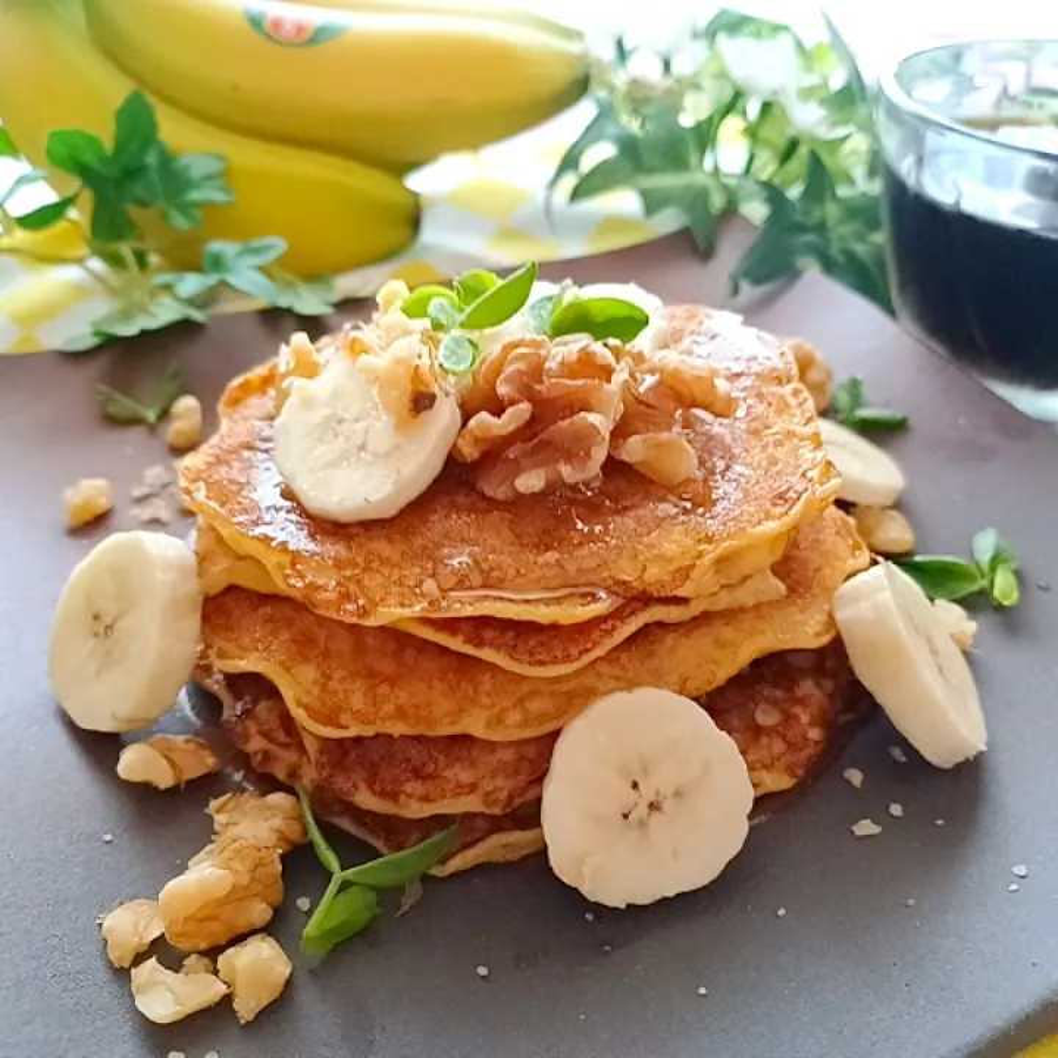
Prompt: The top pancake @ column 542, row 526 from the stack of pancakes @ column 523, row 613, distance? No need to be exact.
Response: Approximately 0.02 m.

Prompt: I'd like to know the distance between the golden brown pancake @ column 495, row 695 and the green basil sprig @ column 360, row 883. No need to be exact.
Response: Approximately 0.04 m.

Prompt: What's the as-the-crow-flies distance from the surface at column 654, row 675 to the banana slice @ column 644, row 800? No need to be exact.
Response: Approximately 0.02 m.

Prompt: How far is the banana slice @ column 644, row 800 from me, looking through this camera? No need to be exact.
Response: Approximately 0.31 m.

